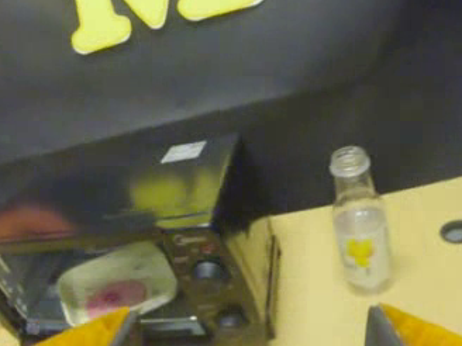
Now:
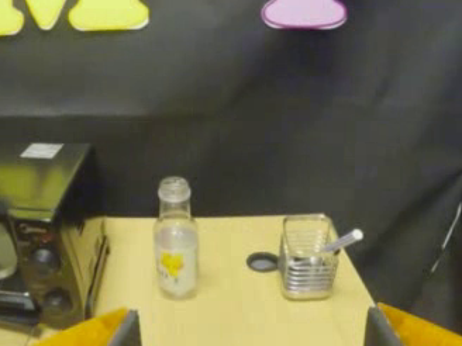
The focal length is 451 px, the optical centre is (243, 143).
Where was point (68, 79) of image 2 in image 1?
[196, 74]
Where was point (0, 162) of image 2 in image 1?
[140, 174]
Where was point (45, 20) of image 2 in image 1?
[154, 18]
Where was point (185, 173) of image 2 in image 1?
[356, 142]
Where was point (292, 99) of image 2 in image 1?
[447, 46]
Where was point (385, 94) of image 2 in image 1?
out of view
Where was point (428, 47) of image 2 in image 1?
out of view
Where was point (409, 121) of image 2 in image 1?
out of view
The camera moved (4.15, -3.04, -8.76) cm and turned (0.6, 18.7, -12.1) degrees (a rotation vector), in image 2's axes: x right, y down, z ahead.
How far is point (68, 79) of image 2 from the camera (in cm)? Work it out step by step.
Same point in image 1: (196, 74)
Lens distortion: too large to triangulate
Depth ≈ 78.0 cm
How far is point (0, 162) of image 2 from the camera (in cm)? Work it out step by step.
Same point in image 1: (140, 174)
Lens distortion: too large to triangulate
Depth ≈ 57.1 cm
